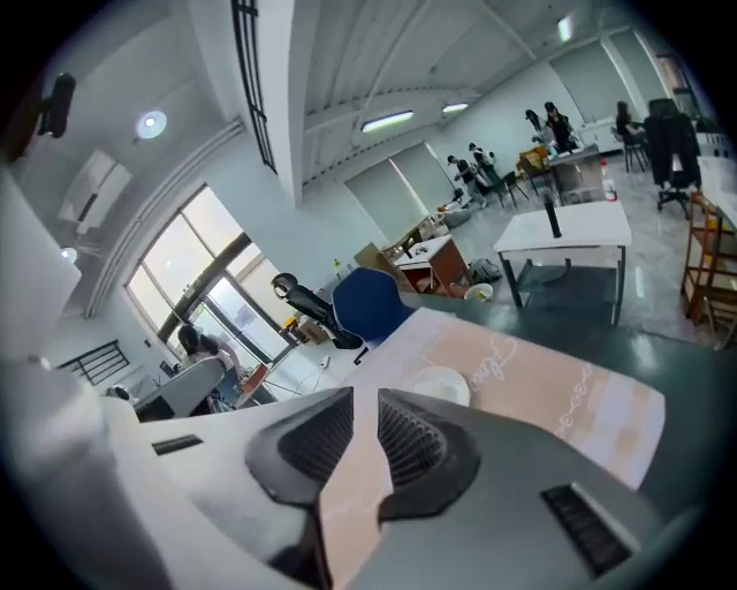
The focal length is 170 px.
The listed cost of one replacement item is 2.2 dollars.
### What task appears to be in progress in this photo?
The gripper appears to be positioned for a tabletop task involving the white plate, although the exact task is not clear.

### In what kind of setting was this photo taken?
The photo was taken in a large indoor workspace with white walls, several tables and chairs, and people in the background.

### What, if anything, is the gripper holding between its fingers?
The gripper does not appear to be holding anything, as its fingers are open with a gap between them.

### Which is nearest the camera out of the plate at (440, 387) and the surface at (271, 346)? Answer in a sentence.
The nearer one is the plate at (440, 387).

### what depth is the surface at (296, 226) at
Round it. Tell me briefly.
Around 319 centimetres.

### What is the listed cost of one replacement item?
The listed cost of one replacement item is 2.2 dollars.

